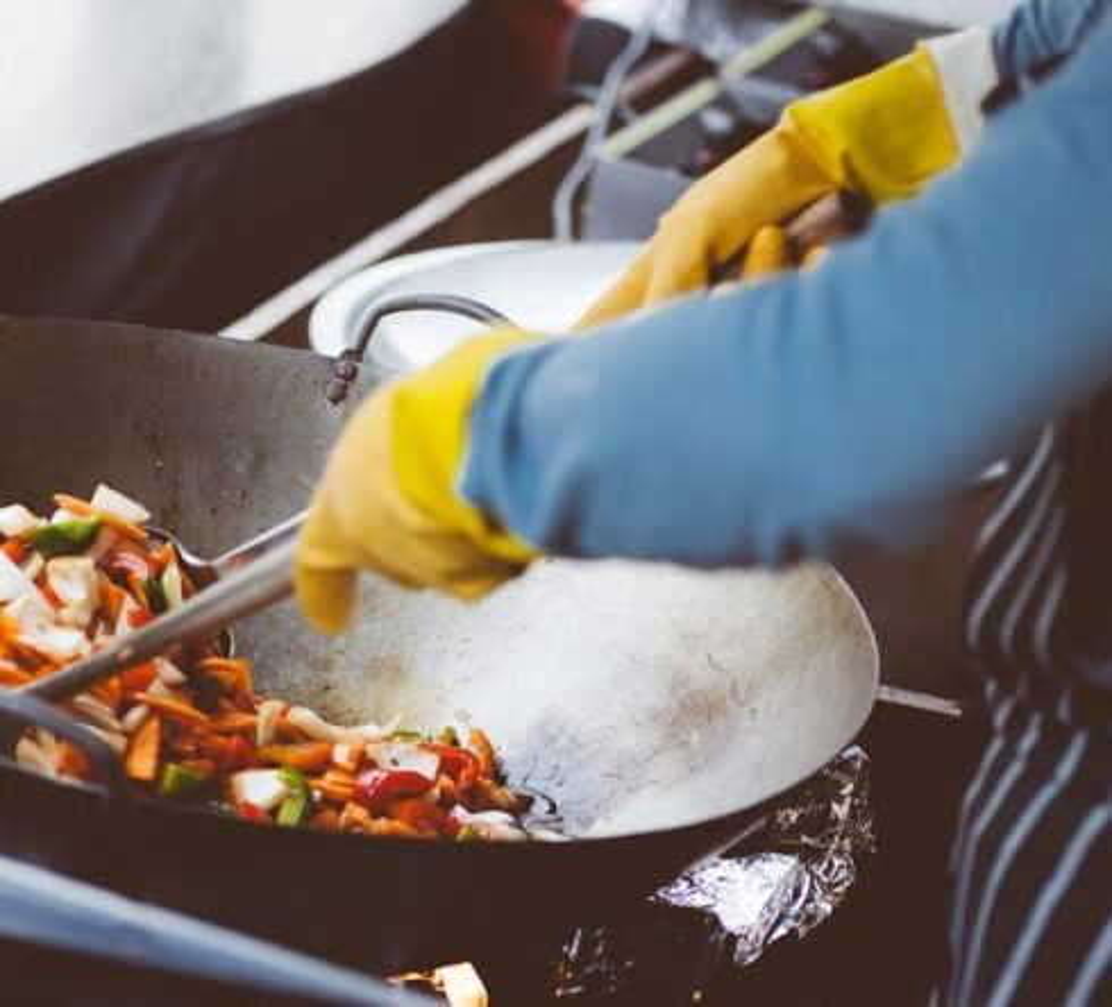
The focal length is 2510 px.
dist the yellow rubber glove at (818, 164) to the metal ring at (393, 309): 26 cm
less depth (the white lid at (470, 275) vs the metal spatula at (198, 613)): the metal spatula
